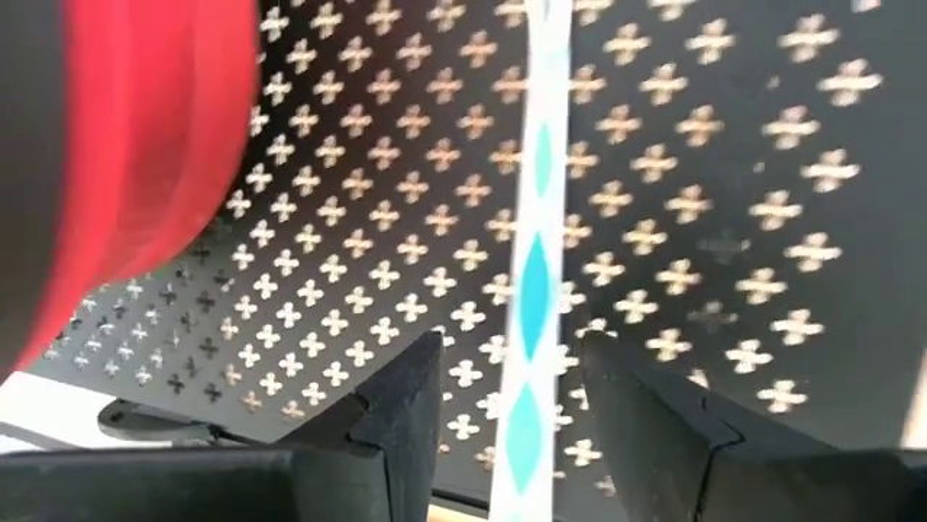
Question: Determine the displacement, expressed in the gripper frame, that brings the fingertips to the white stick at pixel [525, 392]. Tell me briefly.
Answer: About 0.004 m right, 0.012 m down and 0.001 m back.

